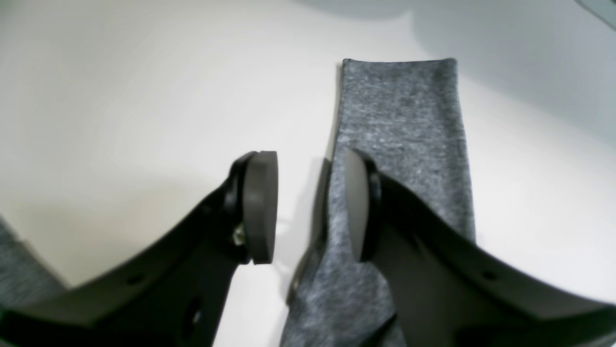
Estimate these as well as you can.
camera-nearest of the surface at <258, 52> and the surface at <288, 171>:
the surface at <288, 171>
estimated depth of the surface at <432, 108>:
9.1 inches
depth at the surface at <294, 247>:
8.0 inches
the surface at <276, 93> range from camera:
9.9 inches
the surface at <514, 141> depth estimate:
8.5 inches
